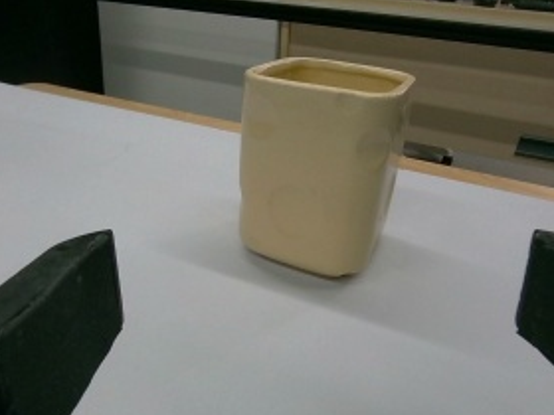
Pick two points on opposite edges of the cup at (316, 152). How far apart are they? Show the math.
Actual size: about 13.0 cm
Opposite edges: (299, 267), (331, 62)
Apparent size = sqrt((331 - 299)^2 + (267 - 62)^2) = 207 px
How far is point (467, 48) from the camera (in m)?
1.228
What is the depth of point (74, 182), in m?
0.343
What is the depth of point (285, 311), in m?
0.227
